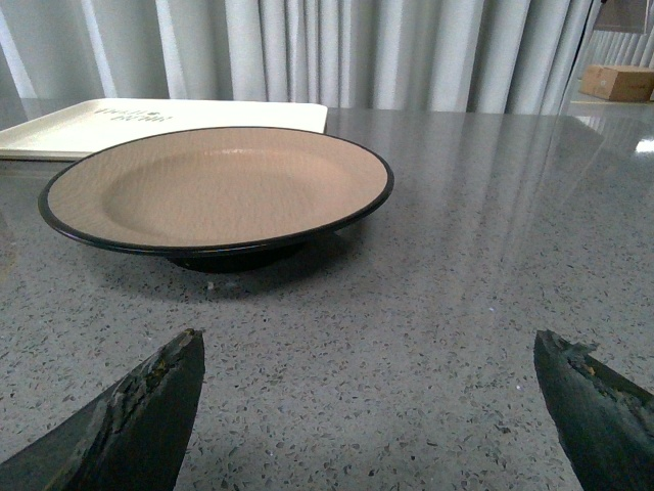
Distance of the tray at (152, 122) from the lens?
It's about 60 centimetres away.
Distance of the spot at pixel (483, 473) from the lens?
It's about 15 centimetres away.
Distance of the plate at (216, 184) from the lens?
It's about 32 centimetres away.
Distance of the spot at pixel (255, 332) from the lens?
It's about 21 centimetres away.
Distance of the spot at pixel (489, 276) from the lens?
It's about 26 centimetres away.
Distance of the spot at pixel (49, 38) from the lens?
It's about 70 centimetres away.
